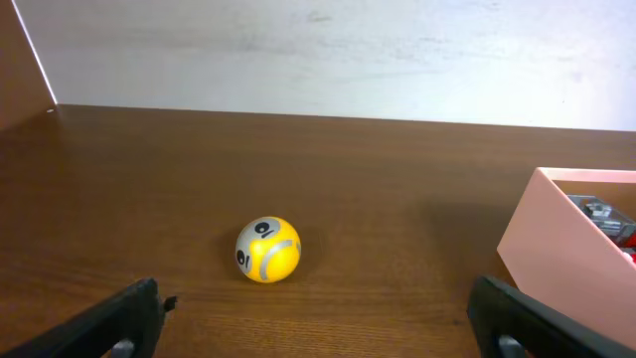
Query: Along the approach direction, how far must the gripper still advance to reach the box located at <570, 268>?
Result: Around 11.4 centimeters.
Query: Along the approach direction, how far must the gripper still advance to reach the yellow ball located at <268, 243>?
Result: Around 14.7 centimeters.
Query: What lateral offset separates the box located at <570, 268> from the gripper's fingertips?
Result: Right 18.7 centimeters.
Query: how much left or right till im lined up with the yellow ball located at <268, 243>
Result: Left 4.2 centimeters.
